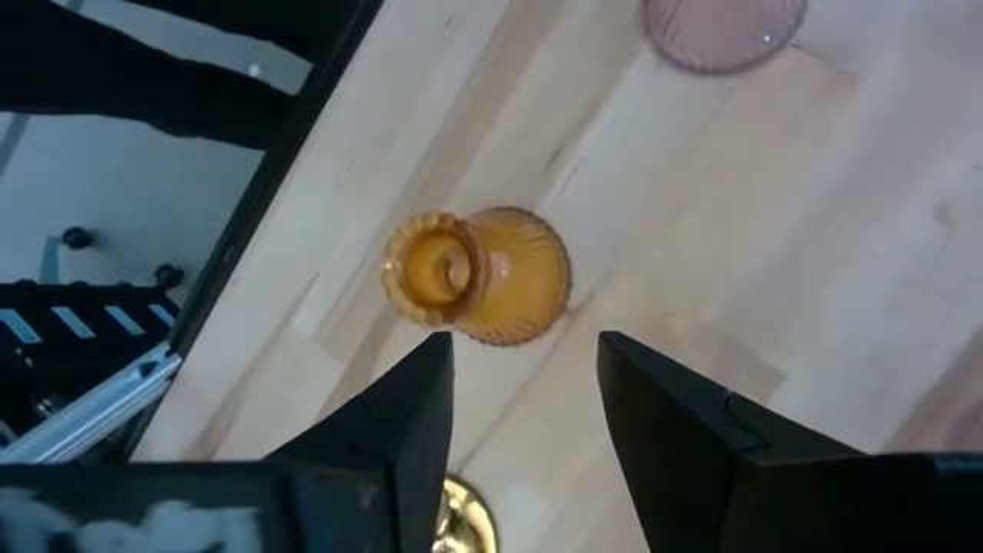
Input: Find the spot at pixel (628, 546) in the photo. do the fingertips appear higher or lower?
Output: The fingertips are higher in the photo.
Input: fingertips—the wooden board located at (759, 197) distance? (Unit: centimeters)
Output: Close to 16.1 centimeters.
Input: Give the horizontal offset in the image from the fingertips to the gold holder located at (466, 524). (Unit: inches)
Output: Just about 0.9 inches to the left.
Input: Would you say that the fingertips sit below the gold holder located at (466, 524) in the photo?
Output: No.
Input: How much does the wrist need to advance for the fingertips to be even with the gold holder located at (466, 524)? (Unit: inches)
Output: About 3.6 inches, forward only.
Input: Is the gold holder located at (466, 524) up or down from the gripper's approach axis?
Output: It's down.
